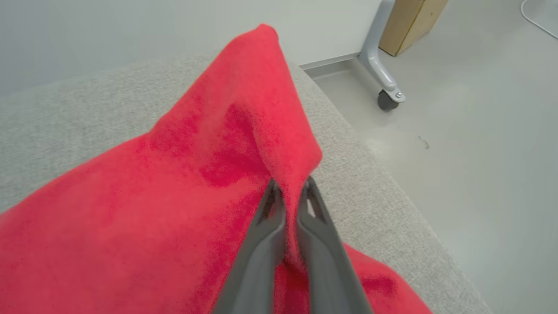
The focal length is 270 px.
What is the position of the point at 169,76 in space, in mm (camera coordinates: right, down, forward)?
(-105, -78, 263)

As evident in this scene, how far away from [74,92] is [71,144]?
0.061 meters

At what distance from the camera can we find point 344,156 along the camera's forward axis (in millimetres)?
224

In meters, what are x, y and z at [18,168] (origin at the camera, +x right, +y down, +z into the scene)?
(-0.185, 0.008, 0.189)

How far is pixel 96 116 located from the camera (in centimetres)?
22.3

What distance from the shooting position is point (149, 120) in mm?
227

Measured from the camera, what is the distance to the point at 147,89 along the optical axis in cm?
24.9

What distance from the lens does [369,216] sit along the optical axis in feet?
0.637

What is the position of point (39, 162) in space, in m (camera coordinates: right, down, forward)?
(-0.174, 0.004, 0.194)

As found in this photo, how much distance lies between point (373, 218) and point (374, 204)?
0.45 inches

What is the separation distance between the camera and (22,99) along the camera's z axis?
227 mm

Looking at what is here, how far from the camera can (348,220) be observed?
0.189m

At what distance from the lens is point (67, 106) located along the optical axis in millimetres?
226

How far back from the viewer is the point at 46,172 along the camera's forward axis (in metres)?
0.190
